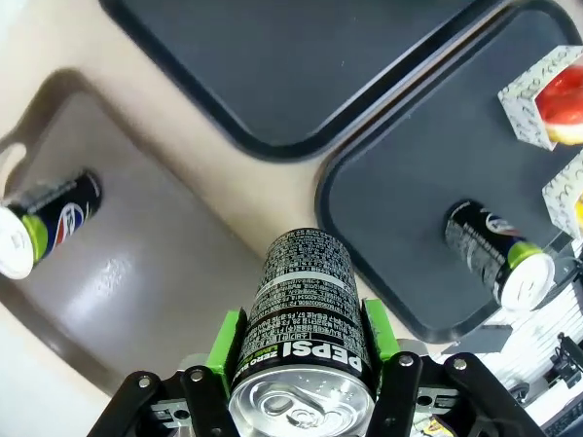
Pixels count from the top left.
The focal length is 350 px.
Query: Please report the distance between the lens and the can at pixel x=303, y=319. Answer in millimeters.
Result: 120
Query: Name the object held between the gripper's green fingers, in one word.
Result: Can
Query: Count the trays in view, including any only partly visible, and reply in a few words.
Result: Three trays
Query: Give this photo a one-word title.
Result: Pepsi
